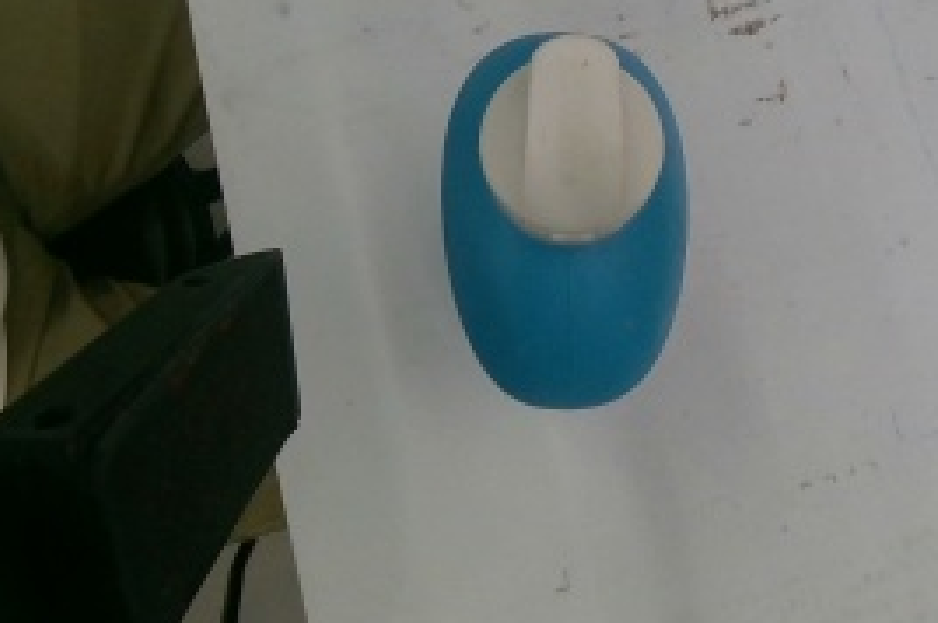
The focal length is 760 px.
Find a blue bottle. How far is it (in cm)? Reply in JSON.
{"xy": [565, 162], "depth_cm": 12.9}
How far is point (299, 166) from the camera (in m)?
0.328
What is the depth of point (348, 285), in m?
0.321
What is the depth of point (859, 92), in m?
0.343
